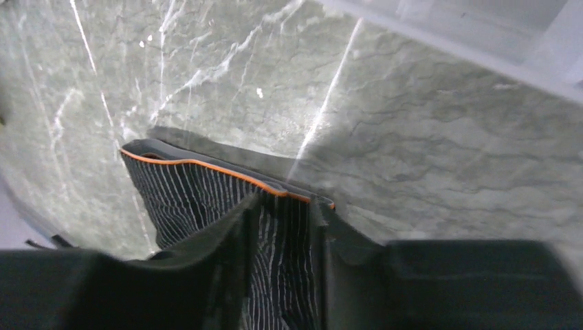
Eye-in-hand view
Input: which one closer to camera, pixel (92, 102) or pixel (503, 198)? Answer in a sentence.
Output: When pixel (92, 102) and pixel (503, 198) are compared by distance to the camera, the closer is pixel (503, 198).
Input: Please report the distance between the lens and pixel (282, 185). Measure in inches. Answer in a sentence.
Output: The distance between the lens and pixel (282, 185) is 6.7 inches.
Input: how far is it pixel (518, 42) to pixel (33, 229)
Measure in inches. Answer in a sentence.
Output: Pixel (518, 42) and pixel (33, 229) are 34.1 inches apart.
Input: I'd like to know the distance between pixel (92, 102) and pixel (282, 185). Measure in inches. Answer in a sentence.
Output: Between pixel (92, 102) and pixel (282, 185), the distance is 7.8 inches.
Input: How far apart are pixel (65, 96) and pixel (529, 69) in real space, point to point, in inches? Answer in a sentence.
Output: Going straight from pixel (65, 96) to pixel (529, 69) covers 13.6 inches.
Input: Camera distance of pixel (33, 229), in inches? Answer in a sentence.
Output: Pixel (33, 229) lies at roughly 25.3 inches from the camera.
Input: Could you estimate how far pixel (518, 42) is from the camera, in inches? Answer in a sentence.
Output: In camera coordinates, pixel (518, 42) has a depth of 3.5 inches.
